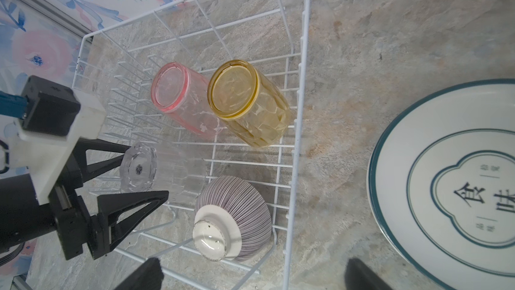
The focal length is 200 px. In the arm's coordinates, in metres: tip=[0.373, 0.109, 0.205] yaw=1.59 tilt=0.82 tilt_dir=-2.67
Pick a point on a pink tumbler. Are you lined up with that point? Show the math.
Pink tumbler: pixel (179, 88)
Spot straight below the gripper: (291, 244)
Gap right in the image ≈ -0.135 m
Gap up in the image ≈ 0.165 m
Image right, in the arm's axes = (cos(yaw), sin(yaw)) = (cos(1.59), sin(1.59)) = (-0.019, 1.000)
Image up, in the arm's axes = (-sin(yaw), cos(yaw)) = (-1.000, -0.019)
Move = gap right * image right + gap up * image up = -0.135 * (-0.019, 1.000) + 0.165 * (-1.000, -0.019) = (-0.162, -0.138) m
Target = tip + move = (0.373, 0.109) + (-0.162, -0.138) = (0.211, -0.029) m
Length of the move = sqrt((-0.162)^2 + (-0.138)^2) = 0.213 m
Lined up (within 0.02 m)? 0.213 >= 0.02, so no
